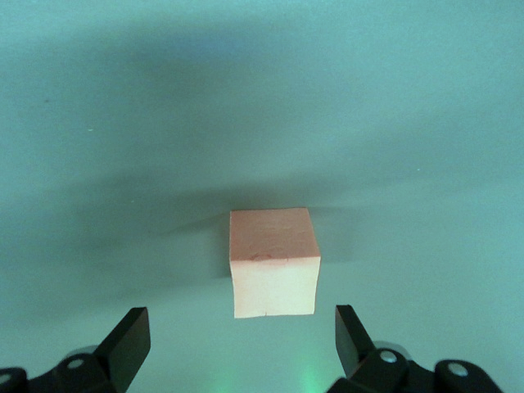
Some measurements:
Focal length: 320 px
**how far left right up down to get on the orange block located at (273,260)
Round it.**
right 2 cm / up 1 cm

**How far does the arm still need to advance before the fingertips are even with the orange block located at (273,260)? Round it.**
~5 cm

